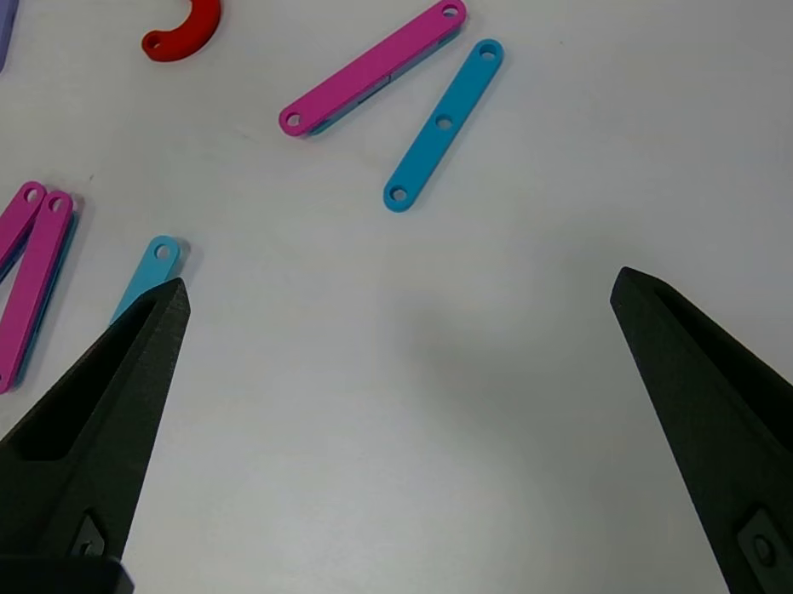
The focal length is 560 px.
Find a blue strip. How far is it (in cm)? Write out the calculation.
Pixel: (477, 73)
Endpoints: (390, 209), (497, 41)
Apparent size = √((497 − 390)² + (209 − 41)²) = 199 px
Actual size ≈ 12.0 cm
Distance from the camera = focal length × actual size ÷ apparent size = 560 × 12.0 ÷ 199 = 33.8 cm
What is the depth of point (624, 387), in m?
0.277
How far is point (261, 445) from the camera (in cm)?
30.1
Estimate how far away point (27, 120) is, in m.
0.375
